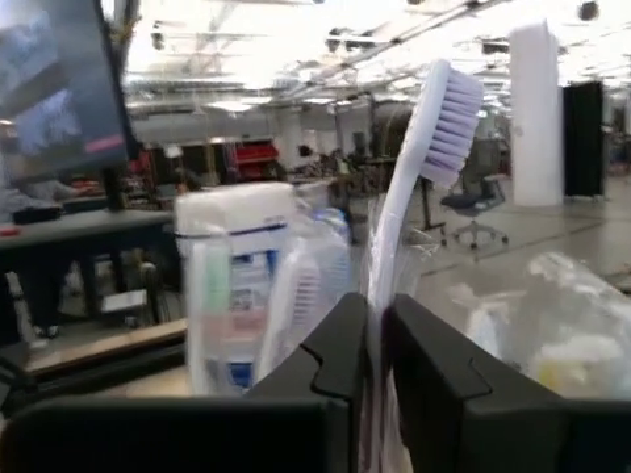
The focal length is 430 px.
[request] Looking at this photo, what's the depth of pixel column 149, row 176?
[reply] approx. 523.4 cm
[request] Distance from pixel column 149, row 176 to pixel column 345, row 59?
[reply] approx. 287.2 cm
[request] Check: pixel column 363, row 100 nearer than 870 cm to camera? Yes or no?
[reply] yes
